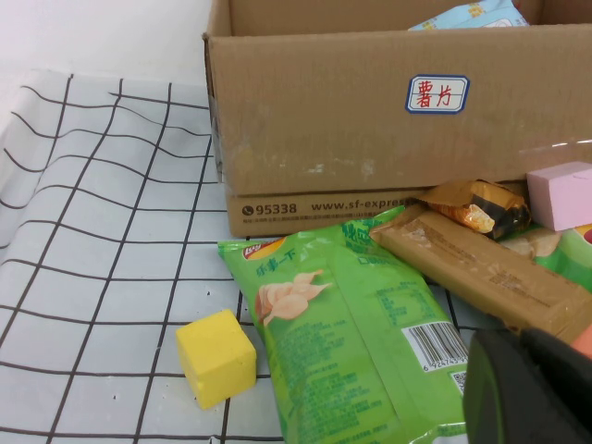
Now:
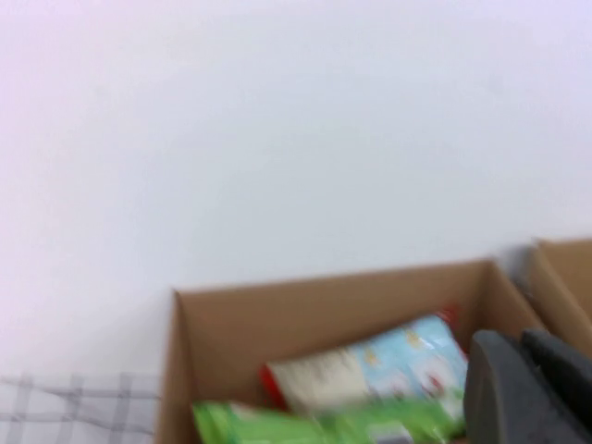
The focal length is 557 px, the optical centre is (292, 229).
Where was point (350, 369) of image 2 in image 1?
hidden
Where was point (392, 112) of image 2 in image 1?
out of view
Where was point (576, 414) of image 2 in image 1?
on the gripper
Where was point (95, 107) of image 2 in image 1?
out of view
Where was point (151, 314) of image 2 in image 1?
[197, 1]
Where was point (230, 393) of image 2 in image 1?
hidden
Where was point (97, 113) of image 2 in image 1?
out of view
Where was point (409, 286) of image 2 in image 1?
out of view
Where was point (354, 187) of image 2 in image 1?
out of view
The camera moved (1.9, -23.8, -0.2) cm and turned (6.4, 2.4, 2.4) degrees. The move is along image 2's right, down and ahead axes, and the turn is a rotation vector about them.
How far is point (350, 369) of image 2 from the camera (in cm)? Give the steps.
Match in image 1: hidden, so can't triangulate
Depth by eye ≈ 50.9 cm
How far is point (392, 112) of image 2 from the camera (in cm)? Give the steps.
Match in image 1: out of view, so can't triangulate
Depth by eye ≈ 45.4 cm
